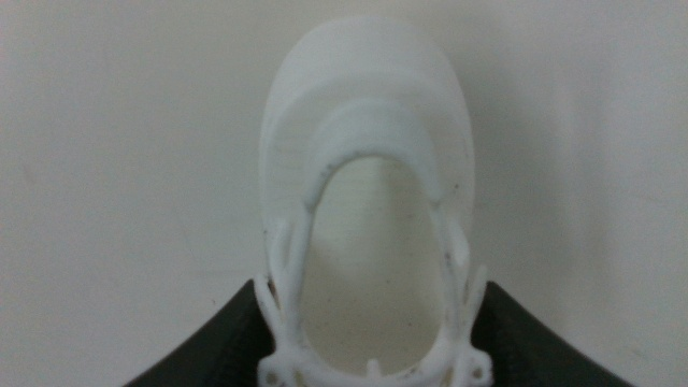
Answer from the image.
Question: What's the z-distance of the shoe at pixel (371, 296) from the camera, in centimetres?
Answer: Somewhere near 15.6 cm.

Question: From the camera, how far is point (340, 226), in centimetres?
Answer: Looks like 15.0 cm.

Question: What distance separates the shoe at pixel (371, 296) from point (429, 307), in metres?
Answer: Approximately 0.019 m.

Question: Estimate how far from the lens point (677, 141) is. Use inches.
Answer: 5.7 in from the camera.

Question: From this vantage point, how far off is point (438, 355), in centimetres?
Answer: Depth: 10.5 cm.

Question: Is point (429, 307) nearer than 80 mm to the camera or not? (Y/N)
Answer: N

